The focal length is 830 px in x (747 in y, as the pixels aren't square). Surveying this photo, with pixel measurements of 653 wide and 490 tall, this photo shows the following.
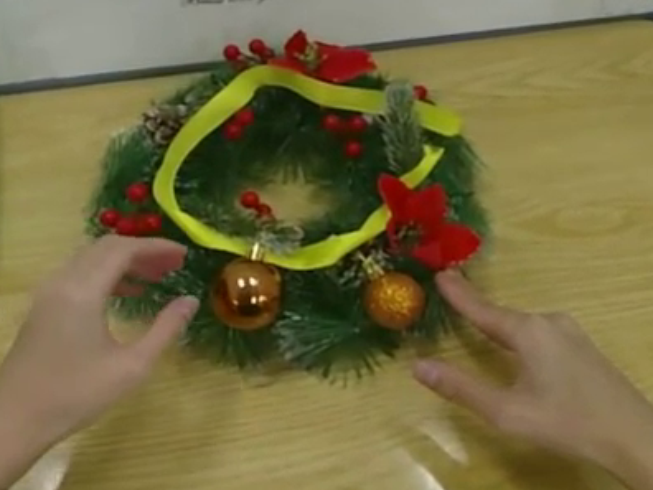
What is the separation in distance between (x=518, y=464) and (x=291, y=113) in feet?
1.033

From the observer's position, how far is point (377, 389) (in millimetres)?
567

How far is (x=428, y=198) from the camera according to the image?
1.855 feet

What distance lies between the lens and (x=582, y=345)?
1.560ft

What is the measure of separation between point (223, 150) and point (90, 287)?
22.0cm

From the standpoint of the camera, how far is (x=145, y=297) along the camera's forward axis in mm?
550

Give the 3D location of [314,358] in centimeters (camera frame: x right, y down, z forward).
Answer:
(-0.8, 8.1, 56.4)

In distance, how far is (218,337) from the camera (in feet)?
1.811

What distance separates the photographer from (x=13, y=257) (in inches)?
23.67

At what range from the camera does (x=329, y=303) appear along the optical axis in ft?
1.806

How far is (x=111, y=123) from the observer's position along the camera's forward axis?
0.695m

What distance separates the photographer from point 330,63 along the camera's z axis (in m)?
0.628

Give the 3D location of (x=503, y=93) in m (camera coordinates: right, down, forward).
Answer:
(0.155, -0.147, 0.722)

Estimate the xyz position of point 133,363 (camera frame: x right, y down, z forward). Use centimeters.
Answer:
(-9.9, 6.7, 43.5)

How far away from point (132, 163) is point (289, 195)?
0.428ft
